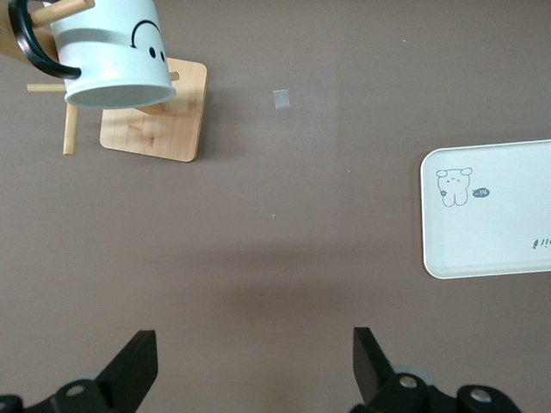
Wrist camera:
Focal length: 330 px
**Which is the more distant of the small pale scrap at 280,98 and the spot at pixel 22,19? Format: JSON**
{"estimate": "small pale scrap at 280,98"}

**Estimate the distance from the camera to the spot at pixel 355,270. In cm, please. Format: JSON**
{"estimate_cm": 56.4}

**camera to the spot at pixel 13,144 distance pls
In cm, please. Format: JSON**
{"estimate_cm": 55.7}

